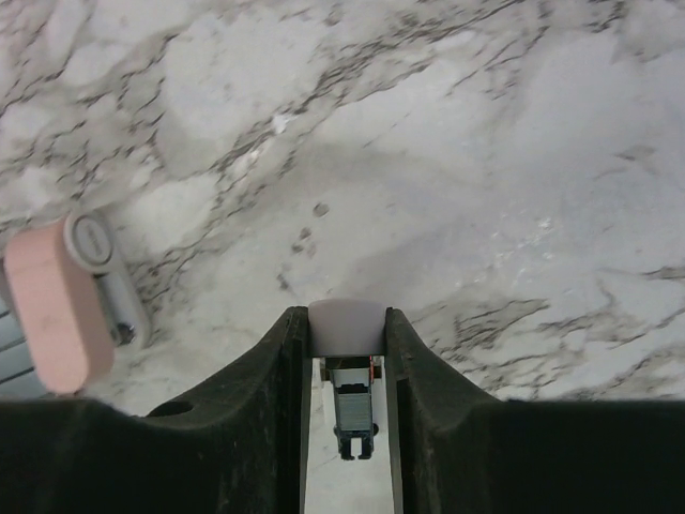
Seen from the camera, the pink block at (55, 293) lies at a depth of 16.7 cm.
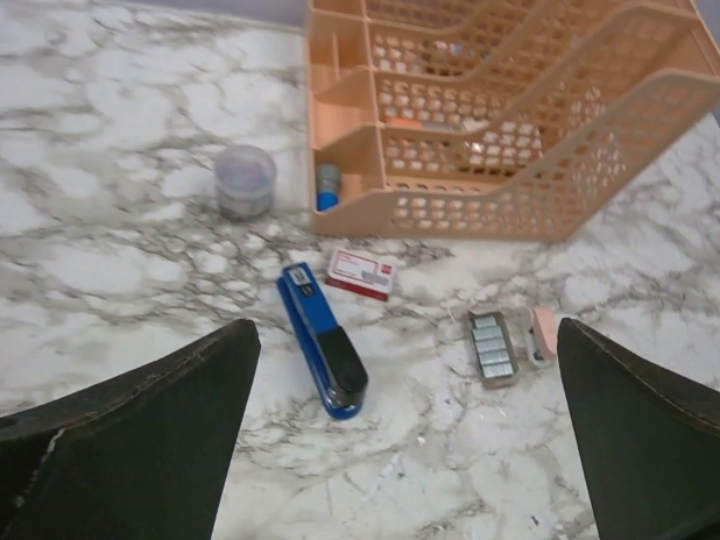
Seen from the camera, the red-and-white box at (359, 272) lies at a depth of 51.8 cm.
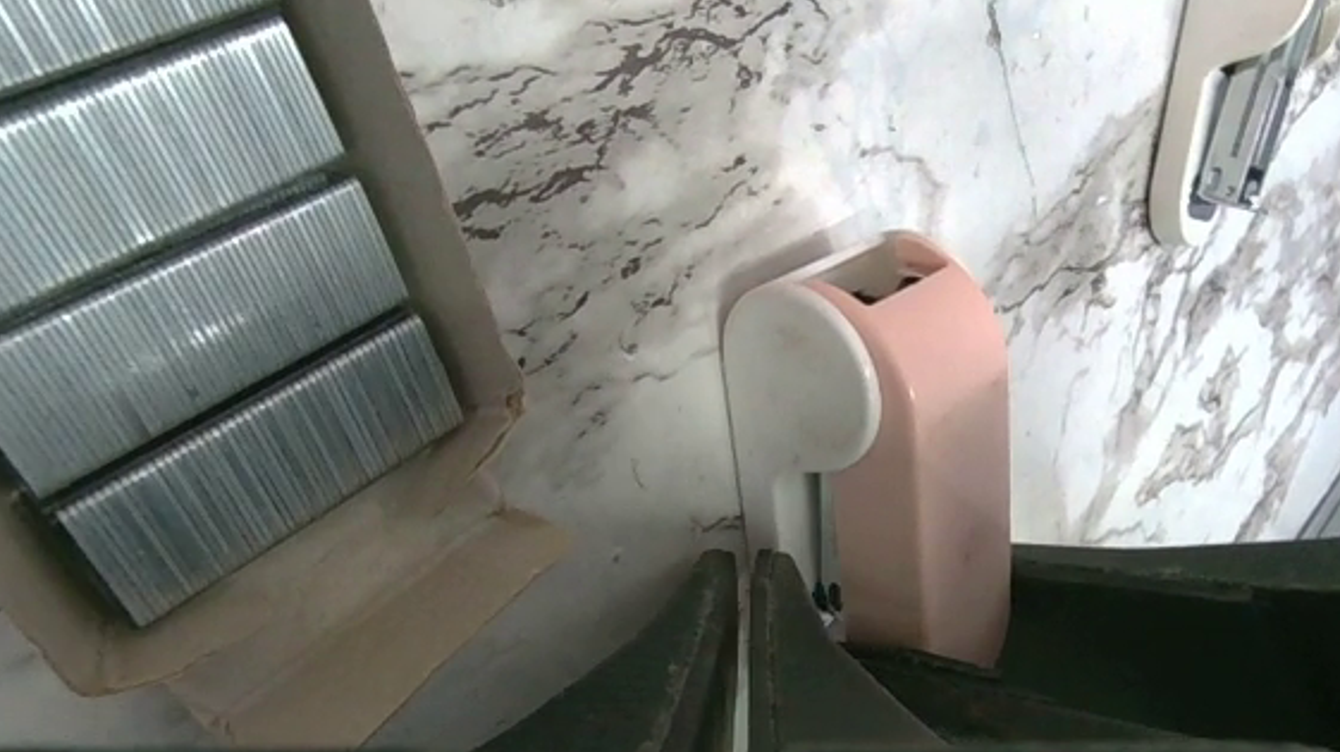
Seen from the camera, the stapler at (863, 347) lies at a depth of 12.4 cm.
